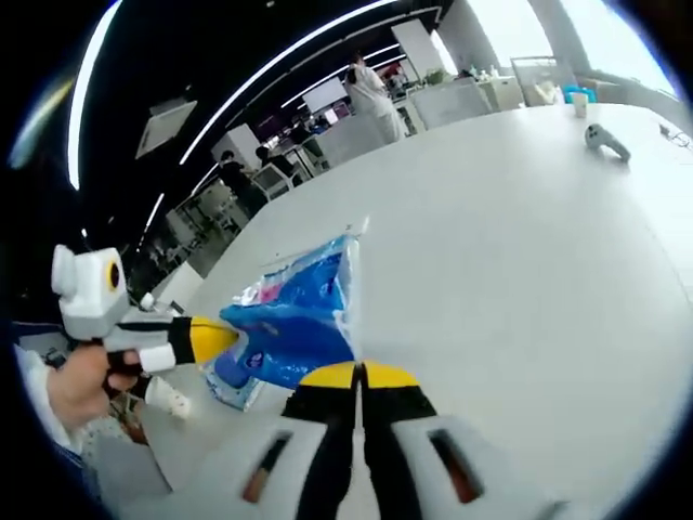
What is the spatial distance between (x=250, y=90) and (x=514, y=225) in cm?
550.6

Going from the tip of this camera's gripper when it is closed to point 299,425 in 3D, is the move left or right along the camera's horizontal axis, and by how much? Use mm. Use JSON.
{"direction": "left", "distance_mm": 30}

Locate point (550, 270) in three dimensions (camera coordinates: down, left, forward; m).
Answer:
(0.007, -0.200, 0.170)

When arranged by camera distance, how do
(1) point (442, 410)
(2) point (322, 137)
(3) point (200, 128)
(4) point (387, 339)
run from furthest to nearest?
(3) point (200, 128) → (2) point (322, 137) → (4) point (387, 339) → (1) point (442, 410)

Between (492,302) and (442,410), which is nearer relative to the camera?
(442,410)

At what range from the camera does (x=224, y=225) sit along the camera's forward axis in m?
4.190

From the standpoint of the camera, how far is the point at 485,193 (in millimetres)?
311

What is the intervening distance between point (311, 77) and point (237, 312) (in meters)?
5.777

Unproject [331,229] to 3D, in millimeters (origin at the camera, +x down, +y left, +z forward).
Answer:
(-72, 52, 479)

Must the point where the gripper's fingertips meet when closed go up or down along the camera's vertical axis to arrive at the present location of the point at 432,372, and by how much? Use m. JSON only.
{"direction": "down", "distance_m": 0.040}

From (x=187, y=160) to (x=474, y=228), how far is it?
21.966 ft

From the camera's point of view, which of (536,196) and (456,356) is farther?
(536,196)

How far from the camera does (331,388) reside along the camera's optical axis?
0.269ft

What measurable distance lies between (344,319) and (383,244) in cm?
23.6

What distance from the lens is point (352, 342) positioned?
12.2cm

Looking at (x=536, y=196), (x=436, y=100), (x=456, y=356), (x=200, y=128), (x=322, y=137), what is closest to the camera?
(x=456, y=356)

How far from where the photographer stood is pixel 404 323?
0.228 metres

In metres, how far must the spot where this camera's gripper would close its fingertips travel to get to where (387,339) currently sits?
0.101

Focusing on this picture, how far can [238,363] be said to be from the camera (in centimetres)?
15.8

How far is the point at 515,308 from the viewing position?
17.1 cm

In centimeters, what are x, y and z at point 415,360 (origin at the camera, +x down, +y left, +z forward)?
(9.0, -5.5, 19.2)

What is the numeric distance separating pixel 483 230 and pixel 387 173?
1.241 feet

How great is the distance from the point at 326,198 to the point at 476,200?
45.2cm

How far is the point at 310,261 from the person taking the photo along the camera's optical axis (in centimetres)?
17.3

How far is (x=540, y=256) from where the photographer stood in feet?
0.616

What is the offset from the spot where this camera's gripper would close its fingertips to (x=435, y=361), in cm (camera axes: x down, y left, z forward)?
(3.2, -6.0, 5.3)
